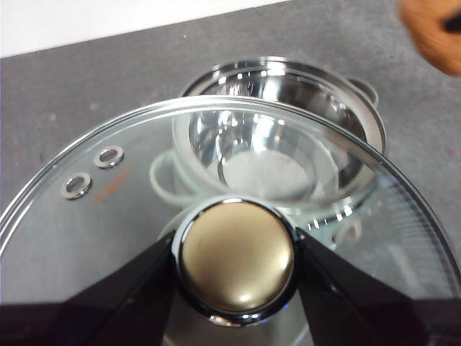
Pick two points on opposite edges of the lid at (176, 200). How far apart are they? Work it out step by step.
Actual size ≈ 20.7 cm
Opposite edges: (14, 199), (424, 203)
Size in the image = √((424 − 14)² + (203 − 199)²) = 410 px
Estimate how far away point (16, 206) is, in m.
0.163
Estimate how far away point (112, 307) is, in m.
0.075
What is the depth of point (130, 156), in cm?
19.1
